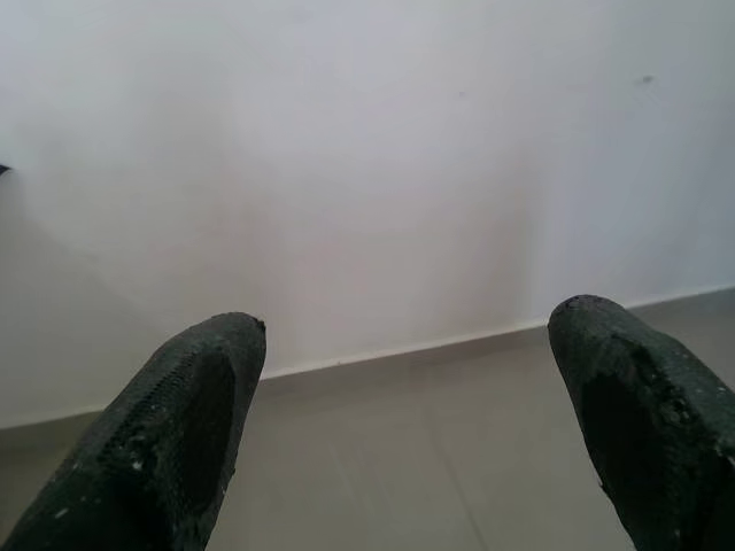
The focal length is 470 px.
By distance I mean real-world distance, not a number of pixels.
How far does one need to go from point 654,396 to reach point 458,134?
0.811 meters

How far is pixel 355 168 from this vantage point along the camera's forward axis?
0.823m

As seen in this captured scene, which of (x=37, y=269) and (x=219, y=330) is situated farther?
(x=37, y=269)

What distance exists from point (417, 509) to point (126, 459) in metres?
0.885

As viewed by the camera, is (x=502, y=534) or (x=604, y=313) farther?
(x=502, y=534)

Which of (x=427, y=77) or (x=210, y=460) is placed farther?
(x=427, y=77)

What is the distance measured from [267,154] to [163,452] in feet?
2.535

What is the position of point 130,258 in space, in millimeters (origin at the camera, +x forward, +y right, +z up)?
(839, -428, 20)

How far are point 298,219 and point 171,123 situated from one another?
0.851 ft

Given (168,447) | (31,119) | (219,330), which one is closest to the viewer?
(168,447)

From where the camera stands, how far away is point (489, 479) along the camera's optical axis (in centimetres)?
87.1

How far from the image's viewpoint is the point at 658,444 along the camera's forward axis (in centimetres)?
6.4

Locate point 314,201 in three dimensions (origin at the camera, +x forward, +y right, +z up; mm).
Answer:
(841, -97, 124)

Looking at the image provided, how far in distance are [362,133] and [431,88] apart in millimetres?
136

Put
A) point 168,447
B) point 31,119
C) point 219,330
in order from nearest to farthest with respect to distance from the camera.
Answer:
point 168,447 < point 219,330 < point 31,119

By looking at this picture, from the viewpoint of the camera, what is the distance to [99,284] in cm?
85.1

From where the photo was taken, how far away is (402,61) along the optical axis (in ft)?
2.476

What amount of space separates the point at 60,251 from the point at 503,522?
0.906 m

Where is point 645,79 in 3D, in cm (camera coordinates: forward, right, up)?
(83.0, 49.6, 34.0)

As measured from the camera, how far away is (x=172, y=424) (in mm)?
63

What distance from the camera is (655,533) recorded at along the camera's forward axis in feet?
0.218

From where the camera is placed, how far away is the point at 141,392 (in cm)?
6.5

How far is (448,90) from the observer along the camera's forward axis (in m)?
0.786
